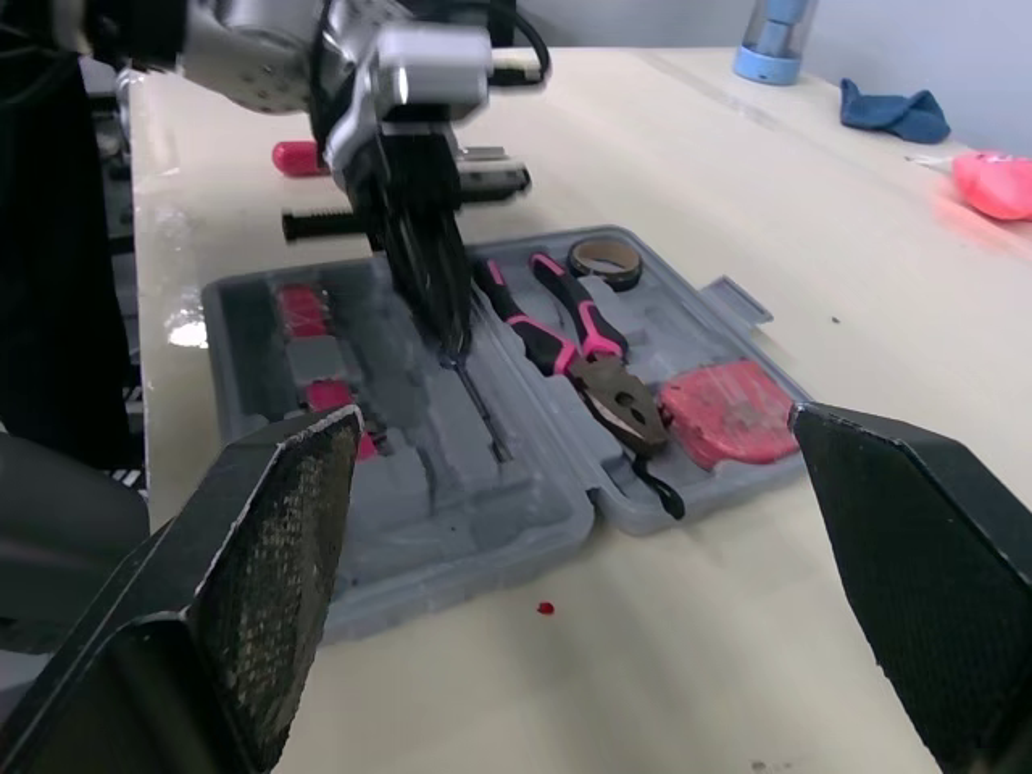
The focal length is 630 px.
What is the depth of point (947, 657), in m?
0.066
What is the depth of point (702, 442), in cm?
26.1
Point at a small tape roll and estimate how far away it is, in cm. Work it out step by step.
Pixel: (608, 253)
Endpoints: (572, 248), (641, 274)
Apparent size = √((641 − 572)² + (274 − 248)²) = 74 px
Real size ≈ 4.3 cm
Depth = focal length × real size / apparent size = 630 × 4.3 / 74 = 36.6 cm
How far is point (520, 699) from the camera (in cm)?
19.4
